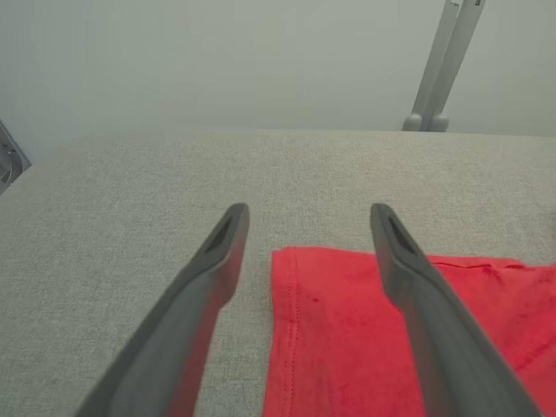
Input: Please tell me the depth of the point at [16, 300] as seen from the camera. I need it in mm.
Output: 241 millimetres
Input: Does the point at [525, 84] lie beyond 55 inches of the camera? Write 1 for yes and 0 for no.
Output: 0
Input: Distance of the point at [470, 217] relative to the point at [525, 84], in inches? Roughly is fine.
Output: 22 inches
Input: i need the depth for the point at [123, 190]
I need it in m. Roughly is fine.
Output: 0.32 metres
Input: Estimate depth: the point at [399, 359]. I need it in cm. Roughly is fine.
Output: 19 centimetres
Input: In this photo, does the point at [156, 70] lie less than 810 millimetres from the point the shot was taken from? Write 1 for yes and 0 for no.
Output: 1
